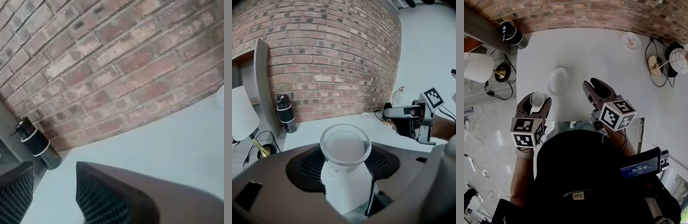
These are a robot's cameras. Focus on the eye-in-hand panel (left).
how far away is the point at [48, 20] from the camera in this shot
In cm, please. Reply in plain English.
The camera is separated from the point at [48, 20] by 35.9cm.
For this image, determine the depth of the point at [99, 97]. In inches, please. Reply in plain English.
Looking through the camera, the point at [99, 97] is about 19.7in away.
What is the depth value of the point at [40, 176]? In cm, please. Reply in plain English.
From the lens, the point at [40, 176] is about 57.4cm away.
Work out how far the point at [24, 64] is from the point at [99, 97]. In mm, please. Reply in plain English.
The segment joining the point at [24, 64] and the point at [99, 97] has a length of 317mm.
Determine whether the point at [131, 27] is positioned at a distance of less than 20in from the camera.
Yep.
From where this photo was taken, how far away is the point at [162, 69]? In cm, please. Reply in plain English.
The distance from the camera to the point at [162, 69] is 44.4cm.
